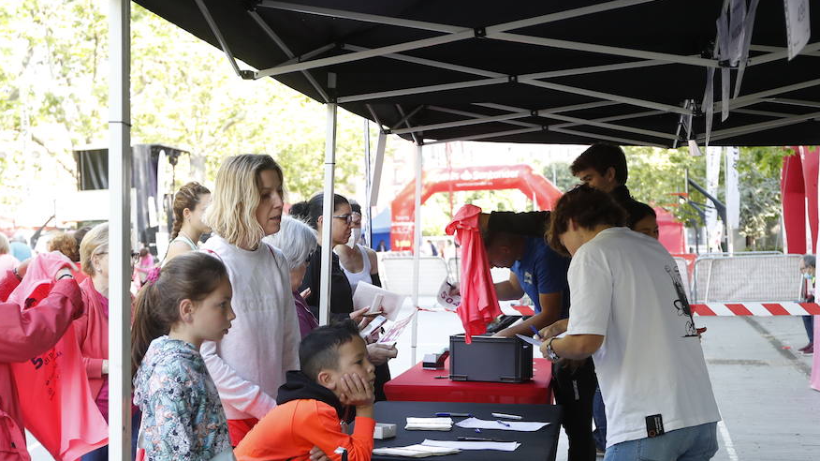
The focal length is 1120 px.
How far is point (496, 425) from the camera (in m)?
4.10
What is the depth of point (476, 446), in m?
3.69
